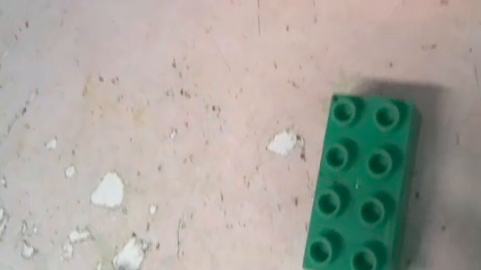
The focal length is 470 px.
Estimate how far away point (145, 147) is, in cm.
24.5
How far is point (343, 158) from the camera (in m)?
0.177
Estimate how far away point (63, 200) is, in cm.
26.1
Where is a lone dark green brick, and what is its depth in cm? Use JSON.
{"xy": [361, 193], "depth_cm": 17.2}
